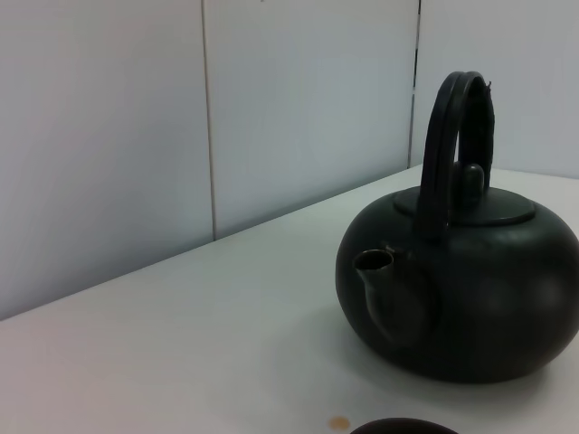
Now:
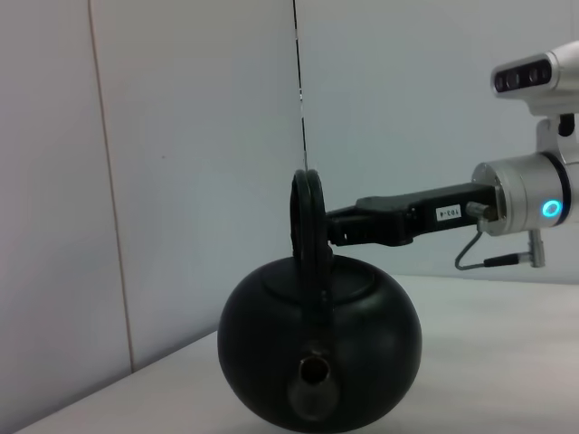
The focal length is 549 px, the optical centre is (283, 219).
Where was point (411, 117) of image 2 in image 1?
out of view
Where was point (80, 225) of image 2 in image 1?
[168, 71]
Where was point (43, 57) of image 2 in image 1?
out of view
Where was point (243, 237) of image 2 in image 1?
[340, 108]
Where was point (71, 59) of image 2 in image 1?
out of view
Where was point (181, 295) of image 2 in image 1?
[269, 165]
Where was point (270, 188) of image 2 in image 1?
[374, 54]
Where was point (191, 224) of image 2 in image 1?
[285, 86]
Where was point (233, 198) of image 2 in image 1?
[334, 61]
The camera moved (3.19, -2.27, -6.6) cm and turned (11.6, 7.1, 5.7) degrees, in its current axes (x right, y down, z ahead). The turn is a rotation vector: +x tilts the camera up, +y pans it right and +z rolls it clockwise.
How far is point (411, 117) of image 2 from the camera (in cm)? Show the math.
Match in image 1: out of view, so can't triangulate
Depth by eye ≈ 79.5 cm
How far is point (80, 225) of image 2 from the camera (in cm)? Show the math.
Match in image 1: (168, 71)
Lens distortion: small
Corrected for the turn = (168, 71) rotated by (-11.6, -7.1, -5.7) degrees = (91, 198)
Shift in y = 198 - 225 = -27 px
Pixels from centre = 198 - 219 = -21 px
Depth = (focal length × move down - pixels from centre × move ahead) / shift = (549 × (-2.27) - (-21) × (-6.6)) / (-27) = (-1246.23 - 138.6) / (-27) = -1384.83 / (-27) = 51.3 cm
